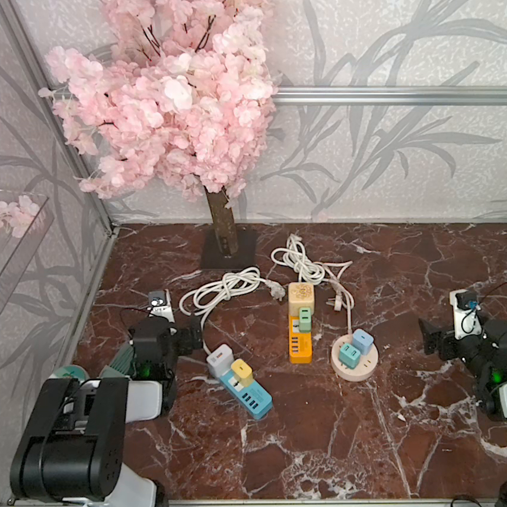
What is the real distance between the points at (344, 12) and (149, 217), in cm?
75.2
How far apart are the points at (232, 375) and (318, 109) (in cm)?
62.7
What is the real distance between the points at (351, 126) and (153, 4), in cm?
49.1
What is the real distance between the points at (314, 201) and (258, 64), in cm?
55.9
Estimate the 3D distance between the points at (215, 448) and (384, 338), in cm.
43.3
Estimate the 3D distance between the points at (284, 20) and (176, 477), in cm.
90.3
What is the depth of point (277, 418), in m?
0.883
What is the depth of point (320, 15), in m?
0.859
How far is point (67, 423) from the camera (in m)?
0.515
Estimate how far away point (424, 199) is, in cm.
122.2
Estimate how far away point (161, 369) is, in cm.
73.8
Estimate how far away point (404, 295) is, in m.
1.074
